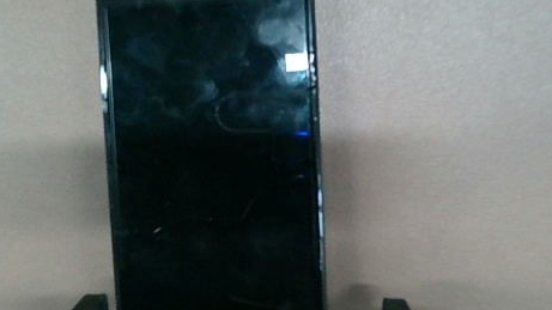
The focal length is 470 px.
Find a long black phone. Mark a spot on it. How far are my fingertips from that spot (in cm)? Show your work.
Where the fingertips would meet: pixel (249, 306), depth: about 16.4 cm
Long black phone: pixel (212, 160), depth: about 13.3 cm
Forward = object depth - fingertip depth = 13.3 - 16.4 = -3.1 cm
Right of the fingertips: about -0.8 cm
Down from the fingertips: about -5.3 cm
Total distance = sqrt(forward^2 + right^2 + down^2) = sqrt((-3.1)^2 + (-0.8)^2 + (-5.3)^2) = 6.2 cm
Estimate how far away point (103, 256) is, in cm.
17.1
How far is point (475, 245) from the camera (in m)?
0.16
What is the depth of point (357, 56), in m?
0.16
